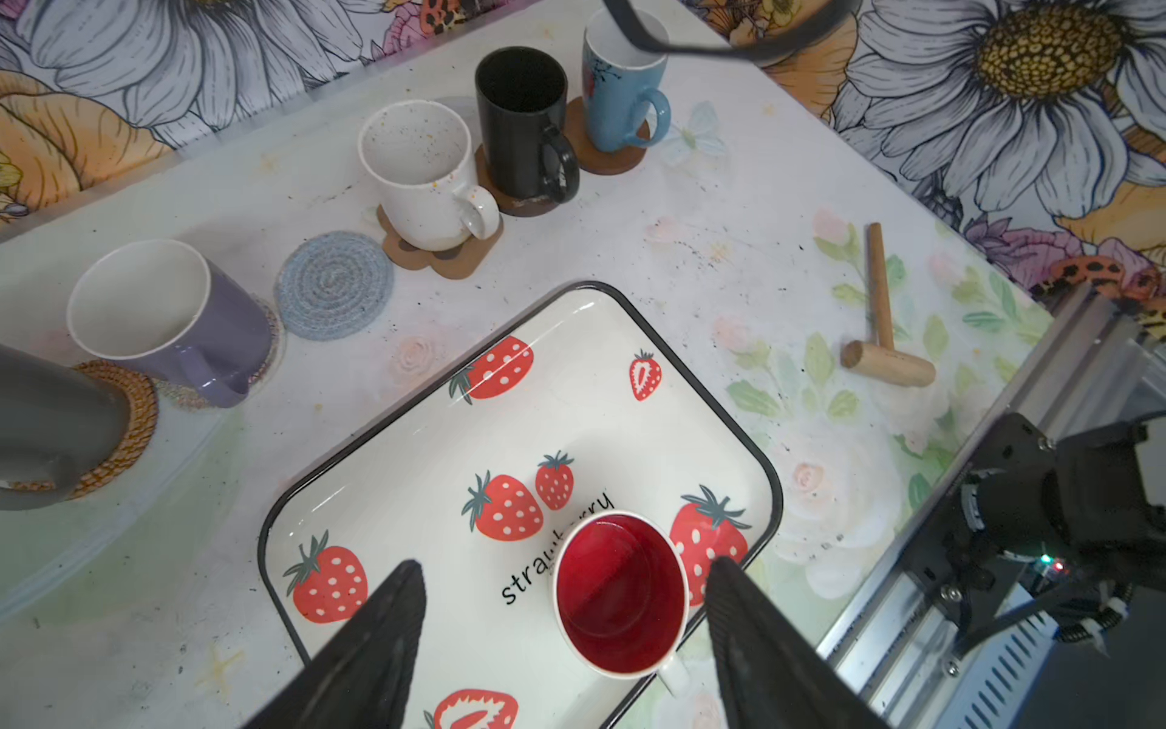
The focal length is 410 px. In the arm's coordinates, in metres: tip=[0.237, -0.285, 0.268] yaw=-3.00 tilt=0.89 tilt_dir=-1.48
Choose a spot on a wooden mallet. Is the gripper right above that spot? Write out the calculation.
Wooden mallet: pixel (884, 353)
Going straight down, the gripper lands at: (543, 559)
Gap right in the picture ≈ 0.317 m
Gap up in the picture ≈ 0.163 m
Picture right, in the arm's axes = (cos(yaw), sin(yaw)) = (cos(-3.00), sin(-3.00)) = (-0.990, -0.141)
Picture up, in the arm's axes = (-sin(yaw), cos(yaw)) = (0.141, -0.990)
Move = gap right × picture right + gap up × picture up = 0.317 × (-0.990, -0.141) + 0.163 × (0.141, -0.990) = (-0.291, -0.206) m
New position = tip + move = (0.237, -0.285) + (-0.291, -0.206) = (-0.054, -0.491) m
Distance to move = √((-0.291)² + (-0.206)²) = 0.357 m
Lined up (within 0.02 m)? 0.357 ≥ 0.02, so no
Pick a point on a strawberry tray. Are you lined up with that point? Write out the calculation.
Strawberry tray: pixel (404, 480)
Going straight down, the gripper lands at: (543, 559)
Gap right in the picture ≈ -0.114 m
Gap up in the picture ≈ 0.056 m
Picture right, in the arm's axes = (cos(yaw), sin(yaw)) = (cos(-3.00), sin(-3.00)) = (-0.990, -0.141)
Picture up, in the arm's axes = (-sin(yaw), cos(yaw)) = (0.141, -0.990)
Move = gap right × picture right + gap up × picture up = -0.114 × (-0.990, -0.141) + 0.056 × (0.141, -0.990) = (0.121, -0.039) m
New position = tip + move = (0.237, -0.285) + (0.121, -0.039) = (0.358, -0.324) m
Distance to move = √(0.121² + (-0.039)²) = 0.127 m
Lined up (within 0.02 m)? 0.127 ≥ 0.02, so no
